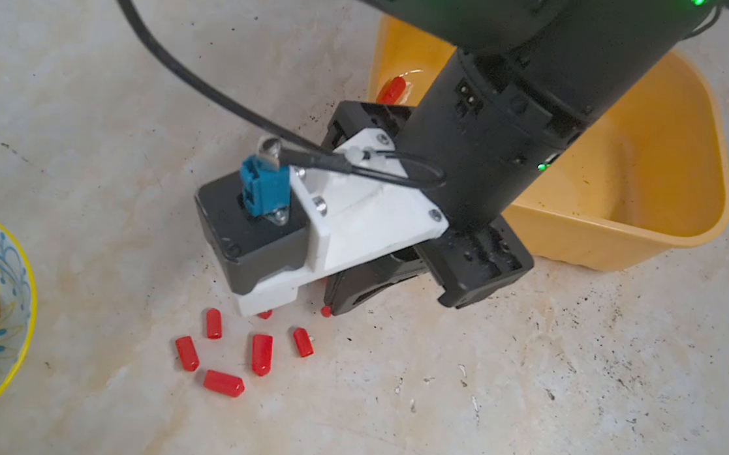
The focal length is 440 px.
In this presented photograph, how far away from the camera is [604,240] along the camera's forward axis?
302 mm

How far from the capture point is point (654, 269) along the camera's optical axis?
366 millimetres

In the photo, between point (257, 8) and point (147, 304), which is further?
point (257, 8)

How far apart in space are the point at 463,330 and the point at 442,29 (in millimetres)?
209

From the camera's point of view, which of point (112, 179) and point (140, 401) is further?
point (112, 179)

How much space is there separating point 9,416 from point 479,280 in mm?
255

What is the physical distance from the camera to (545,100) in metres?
0.15

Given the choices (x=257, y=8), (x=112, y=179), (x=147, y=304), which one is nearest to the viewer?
(x=147, y=304)

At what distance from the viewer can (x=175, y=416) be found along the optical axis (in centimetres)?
22.9

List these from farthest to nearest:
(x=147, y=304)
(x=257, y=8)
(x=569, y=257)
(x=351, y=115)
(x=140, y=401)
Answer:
(x=257, y=8) > (x=569, y=257) > (x=147, y=304) > (x=140, y=401) > (x=351, y=115)

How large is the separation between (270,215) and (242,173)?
0.02m

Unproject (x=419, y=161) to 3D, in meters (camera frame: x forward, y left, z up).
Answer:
(0.179, -0.020, 0.022)

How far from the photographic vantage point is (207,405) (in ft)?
0.78

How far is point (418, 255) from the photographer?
194mm

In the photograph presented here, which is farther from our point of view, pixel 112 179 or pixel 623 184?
pixel 623 184

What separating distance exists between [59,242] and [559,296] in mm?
342

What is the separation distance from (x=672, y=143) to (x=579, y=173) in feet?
0.20

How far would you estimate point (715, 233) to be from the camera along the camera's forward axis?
0.987ft

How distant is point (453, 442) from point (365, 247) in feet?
0.55

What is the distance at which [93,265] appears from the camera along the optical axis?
0.26 m

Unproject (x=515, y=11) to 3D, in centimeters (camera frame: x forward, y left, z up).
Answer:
(13.4, -3.8, 5.2)

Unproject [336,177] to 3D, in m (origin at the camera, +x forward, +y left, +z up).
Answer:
(0.163, 0.011, 0.015)

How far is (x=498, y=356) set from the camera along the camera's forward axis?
299 mm
